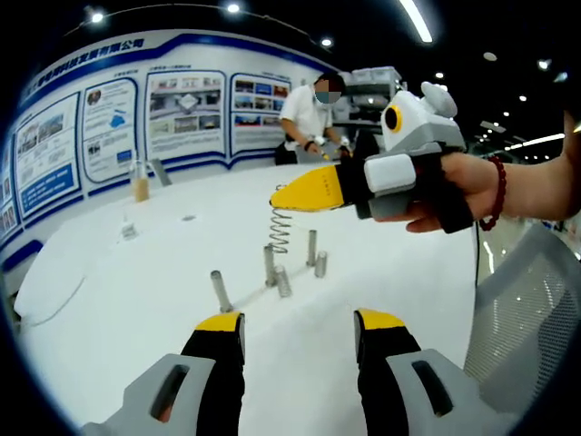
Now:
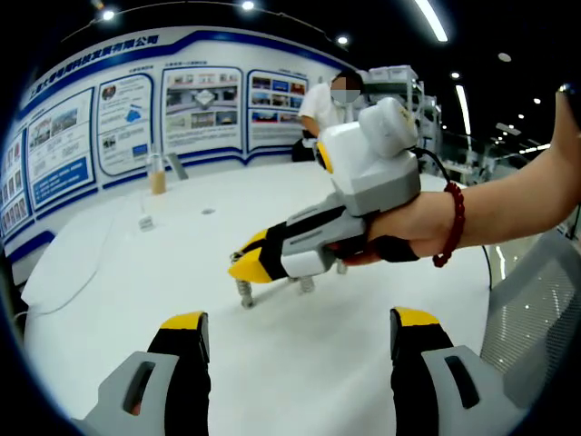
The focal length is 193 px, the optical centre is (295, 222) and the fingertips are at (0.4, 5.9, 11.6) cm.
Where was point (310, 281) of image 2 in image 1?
[287, 287]
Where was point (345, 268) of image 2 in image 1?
[323, 271]
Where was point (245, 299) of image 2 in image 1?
[224, 306]
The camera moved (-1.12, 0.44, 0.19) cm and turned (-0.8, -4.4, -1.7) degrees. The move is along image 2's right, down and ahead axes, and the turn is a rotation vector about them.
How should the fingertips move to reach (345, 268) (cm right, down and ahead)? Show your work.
Same point in image 1: (323, 271)
Lens distortion: small
Corrected for the turn = (323, 271) rotated by (0.8, 4.4, 1.7) degrees = (337, 270)
Shift in x = 337 - 345 = -8 px, too small to triangulate
Estimated depth ≈ 26.5 cm
Right of the camera ≈ 7.2 cm
Down from the camera ≈ 6.6 cm
From the fingertips = (right, down, depth) - fingertips = (7.2, 6.6, 26.5) - (0.4, 5.9, 11.6) = (6.8, 0.7, 14.9) cm
Would closing now pinch that exact spot? no
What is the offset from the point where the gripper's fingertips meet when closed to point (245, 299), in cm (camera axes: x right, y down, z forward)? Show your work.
Same point in image 1: (224, 306)
Lens distortion: too large to triangulate
Estimated depth ≈ 20.1 cm
Right of the camera ≈ -5.6 cm
Down from the camera ≈ 8.7 cm
From the fingertips = (right, down, depth) - fingertips = (-5.6, 8.7, 20.1) - (0.4, 5.9, 11.6) = (-6.0, 2.8, 8.5) cm
Would closing now pinch that exact spot? no
